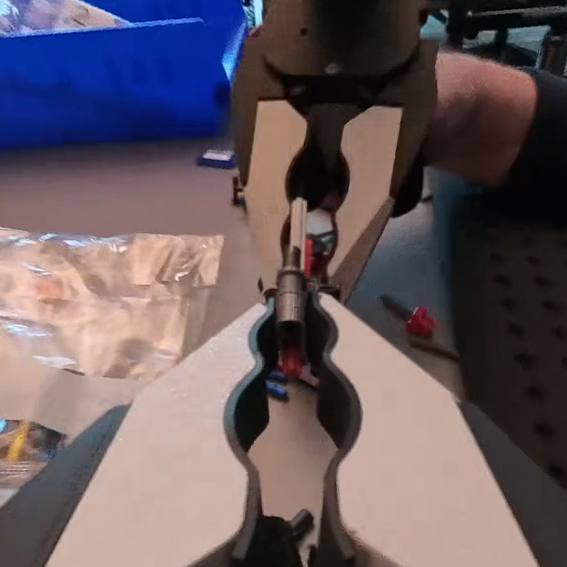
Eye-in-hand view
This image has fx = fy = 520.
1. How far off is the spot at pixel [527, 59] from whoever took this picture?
Approx. 2.197 m
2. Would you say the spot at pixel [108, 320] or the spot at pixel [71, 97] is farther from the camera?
The spot at pixel [71, 97]
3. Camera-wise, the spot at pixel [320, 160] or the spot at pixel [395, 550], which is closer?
The spot at pixel [395, 550]
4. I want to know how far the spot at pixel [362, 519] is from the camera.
Approx. 0.069 m
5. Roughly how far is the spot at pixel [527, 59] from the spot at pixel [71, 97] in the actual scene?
Approx. 2.163 m
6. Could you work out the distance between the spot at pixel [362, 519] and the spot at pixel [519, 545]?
Approx. 0.021 m
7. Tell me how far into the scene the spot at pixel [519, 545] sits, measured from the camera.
Approx. 0.064 m
